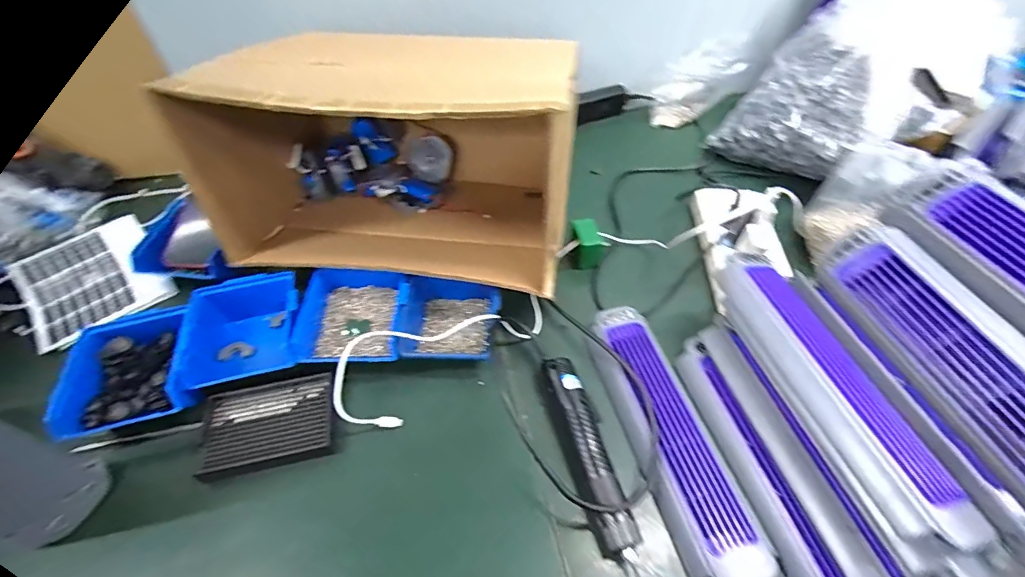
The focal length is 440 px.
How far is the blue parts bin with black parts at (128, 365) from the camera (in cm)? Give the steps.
Edges: (45, 430), (190, 392)
Physical size ≈ 17.2 cm
Apparent size = √((190 − 45)² + (430 − 392)²) = 150 px
Depth = focal length × physical size ÷ apparent size = 440 × 17.2 ÷ 150 = 50.5 cm
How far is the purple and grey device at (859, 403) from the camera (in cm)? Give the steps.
Edges: (727, 265), (967, 552)
Physical size ≈ 35.6 cm
Apparent size = √((967 − 727)² + (552 − 265)²) = 374 px
Depth = focal length × physical size ÷ apparent size = 440 × 35.6 ÷ 374 = 41.9 cm
